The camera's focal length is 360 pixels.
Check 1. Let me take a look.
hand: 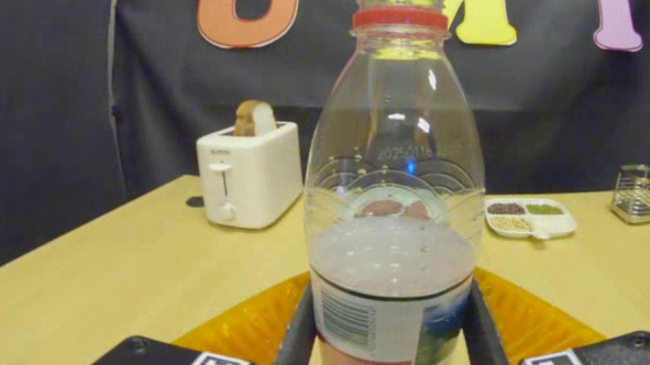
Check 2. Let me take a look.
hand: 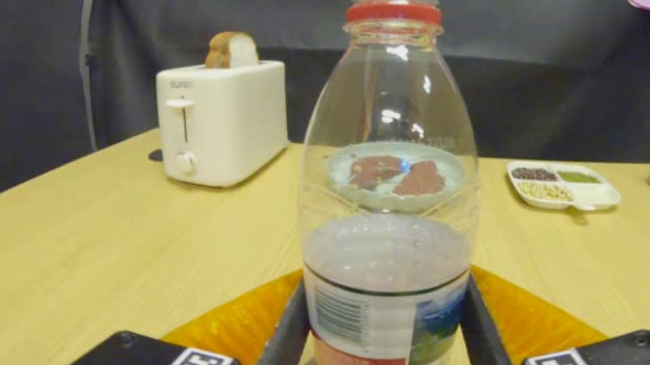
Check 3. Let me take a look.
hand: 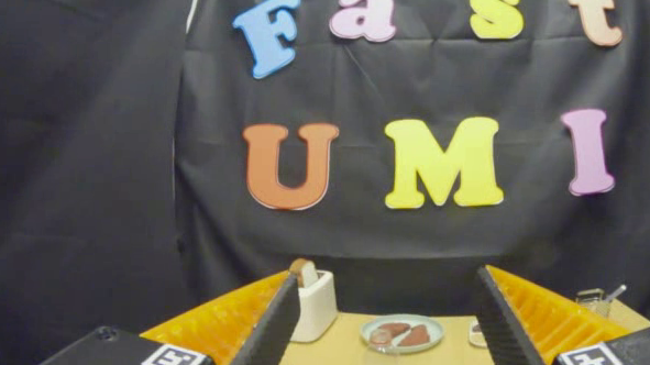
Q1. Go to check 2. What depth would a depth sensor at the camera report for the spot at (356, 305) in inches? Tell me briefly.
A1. The depth at the spot at (356, 305) is 4.1 in.

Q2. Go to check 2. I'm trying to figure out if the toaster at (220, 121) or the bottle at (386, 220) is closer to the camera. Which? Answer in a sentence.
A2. Of the toaster at (220, 121) and the bottle at (386, 220), the lower depth value goes to the bottle.

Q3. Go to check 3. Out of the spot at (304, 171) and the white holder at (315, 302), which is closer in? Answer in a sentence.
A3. In the depth comparison of the spot at (304, 171) and the white holder at (315, 302), the closer one is the white holder at (315, 302).

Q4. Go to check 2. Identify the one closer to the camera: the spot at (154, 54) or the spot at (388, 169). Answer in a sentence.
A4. When the spot at (154, 54) and the spot at (388, 169) are compared by distance to the camera, the closer is the spot at (388, 169).

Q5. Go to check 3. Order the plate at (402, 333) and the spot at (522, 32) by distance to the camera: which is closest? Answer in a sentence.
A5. In the comparison between the plate at (402, 333) and the spot at (522, 32), the closer to the camera is the plate at (402, 333).

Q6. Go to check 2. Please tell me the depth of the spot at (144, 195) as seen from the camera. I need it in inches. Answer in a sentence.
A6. The distance from the camera to the spot at (144, 195) is 16.0 in.

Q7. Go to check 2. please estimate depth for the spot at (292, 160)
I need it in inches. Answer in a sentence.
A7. From where the picture was taken, the spot at (292, 160) is about 20.7 in away.

